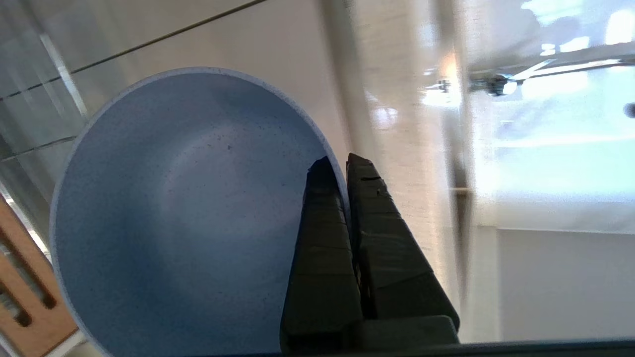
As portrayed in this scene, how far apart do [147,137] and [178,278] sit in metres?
0.070

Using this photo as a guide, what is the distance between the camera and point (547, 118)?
72.6cm

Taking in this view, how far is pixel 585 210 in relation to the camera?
77.8 cm

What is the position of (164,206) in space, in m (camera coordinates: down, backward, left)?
(0.011, -0.164, 0.078)

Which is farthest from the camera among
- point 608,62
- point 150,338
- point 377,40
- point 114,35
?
point 608,62

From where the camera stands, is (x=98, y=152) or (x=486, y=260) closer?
(x=98, y=152)

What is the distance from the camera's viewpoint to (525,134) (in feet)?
2.498

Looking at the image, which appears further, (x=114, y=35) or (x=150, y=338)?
(x=114, y=35)

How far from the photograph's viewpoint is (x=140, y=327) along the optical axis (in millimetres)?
135

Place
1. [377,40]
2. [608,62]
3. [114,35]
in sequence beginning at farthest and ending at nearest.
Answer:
1. [608,62]
2. [114,35]
3. [377,40]

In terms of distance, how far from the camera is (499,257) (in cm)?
76.9

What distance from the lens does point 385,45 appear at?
220 mm

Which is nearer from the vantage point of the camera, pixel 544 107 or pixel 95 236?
pixel 95 236

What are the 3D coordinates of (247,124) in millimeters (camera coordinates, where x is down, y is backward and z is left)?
(-30, -157, 33)

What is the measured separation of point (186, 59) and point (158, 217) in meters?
0.214

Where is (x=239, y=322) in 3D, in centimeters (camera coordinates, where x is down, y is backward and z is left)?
(6.6, -15.4, 3.7)

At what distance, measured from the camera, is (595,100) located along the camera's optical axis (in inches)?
26.49

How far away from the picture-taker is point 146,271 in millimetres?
153

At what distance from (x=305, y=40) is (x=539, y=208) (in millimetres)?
839

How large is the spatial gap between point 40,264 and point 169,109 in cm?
21.8

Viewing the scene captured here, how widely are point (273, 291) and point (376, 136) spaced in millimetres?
147

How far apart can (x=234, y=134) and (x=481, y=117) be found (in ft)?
2.584

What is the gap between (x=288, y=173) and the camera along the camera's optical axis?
160 mm
